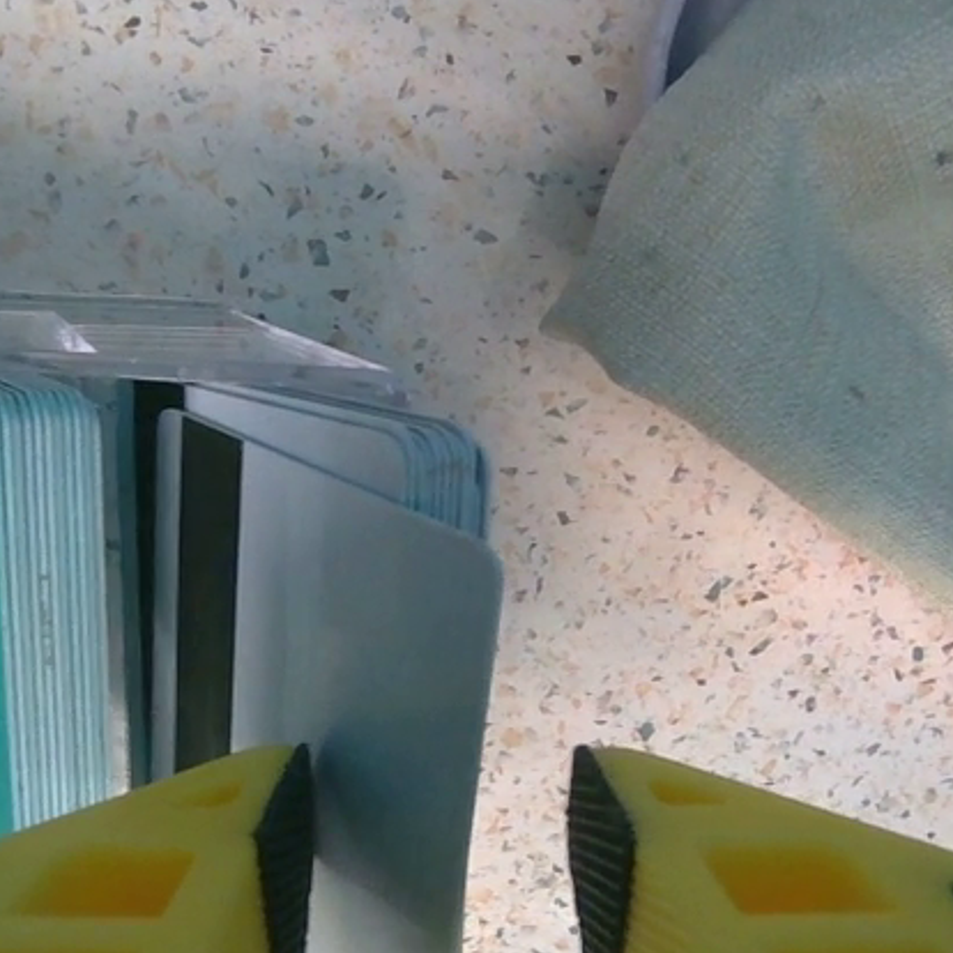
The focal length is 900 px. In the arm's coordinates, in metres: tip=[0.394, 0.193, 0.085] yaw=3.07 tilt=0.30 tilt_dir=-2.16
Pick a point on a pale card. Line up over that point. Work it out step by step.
Pale card: at (367, 631)
Going straight down, the gripper lands at: (442, 790)
Error right in the picture ≈ -0.007 m
Error up in the picture ≈ 0.020 m
Picture right, in the arm's axes = (cos(yaw), sin(yaw)) = (cos(3.07), sin(3.07)) = (-0.997, 0.072)
Picture up, in the arm's axes = (-sin(yaw), cos(yaw)) = (-0.072, -0.997)
Move = error right · picture right + error up · picture up = -0.007 · (-0.997, 0.072) + 0.020 · (-0.072, -0.997) = (0.006, -0.020) m
New position = tip + move = (0.394, 0.193) + (0.006, -0.020) = (0.400, 0.173) m
Distance to move = √(0.006² + (-0.020)²) = 0.021 m
Lined up to begin with (within 0.02 m)? 0.021 ≥ 0.02, so no
